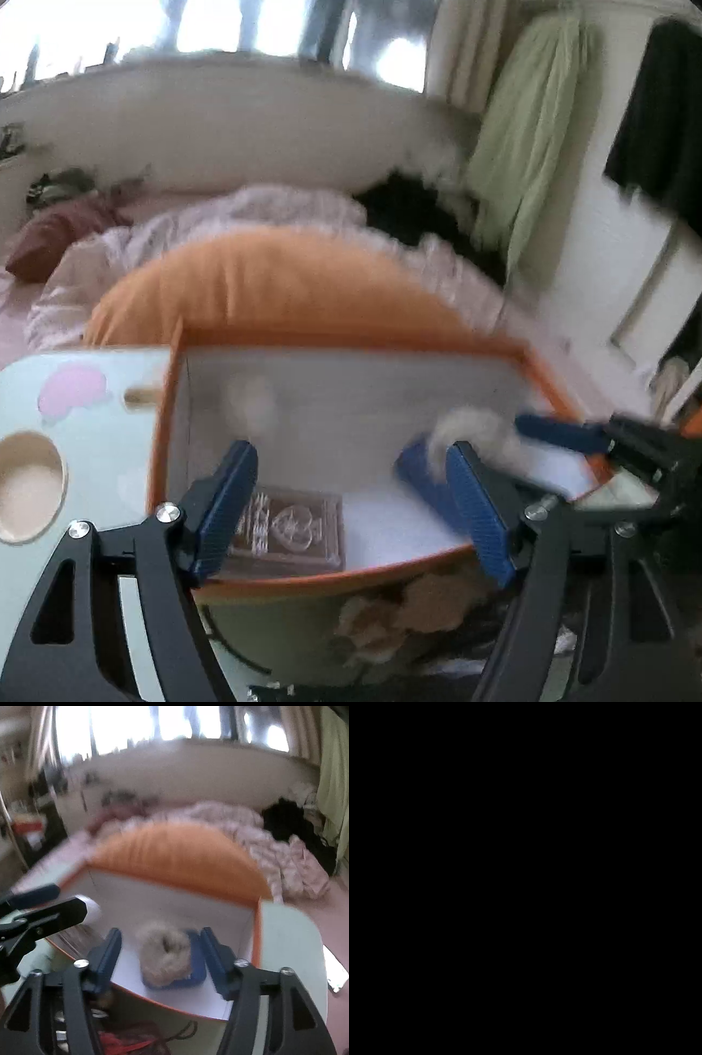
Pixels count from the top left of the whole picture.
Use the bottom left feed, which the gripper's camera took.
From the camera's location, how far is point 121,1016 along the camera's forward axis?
0.387 feet

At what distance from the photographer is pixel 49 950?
166 millimetres

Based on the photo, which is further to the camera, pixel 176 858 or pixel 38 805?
pixel 38 805

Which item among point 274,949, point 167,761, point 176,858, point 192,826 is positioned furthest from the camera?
point 167,761

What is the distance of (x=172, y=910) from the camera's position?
203 mm

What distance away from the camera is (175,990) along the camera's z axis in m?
0.139

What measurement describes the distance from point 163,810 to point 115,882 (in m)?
1.131

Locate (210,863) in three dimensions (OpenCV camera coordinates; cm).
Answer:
(6.0, -3.0, 27.3)

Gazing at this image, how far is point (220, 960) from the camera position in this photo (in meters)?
0.081

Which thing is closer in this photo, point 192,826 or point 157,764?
point 192,826

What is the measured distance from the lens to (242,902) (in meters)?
0.162

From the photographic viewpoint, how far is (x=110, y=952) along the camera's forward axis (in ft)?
0.285

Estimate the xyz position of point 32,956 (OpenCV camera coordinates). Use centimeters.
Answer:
(-20.2, 10.7, 15.3)

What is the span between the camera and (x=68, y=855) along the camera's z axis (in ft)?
2.611

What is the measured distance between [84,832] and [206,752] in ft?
3.588

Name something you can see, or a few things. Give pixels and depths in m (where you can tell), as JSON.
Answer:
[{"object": "blue case", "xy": [198, 974]}, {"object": "rumpled pink quilt", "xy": [281, 856], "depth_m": 0.510}, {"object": "fluffy beige scrunchie", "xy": [166, 950]}, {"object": "orange-rimmed box", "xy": [257, 934], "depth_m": 0.137}]

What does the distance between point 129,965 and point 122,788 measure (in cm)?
159.5

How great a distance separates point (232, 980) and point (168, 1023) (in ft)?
0.349
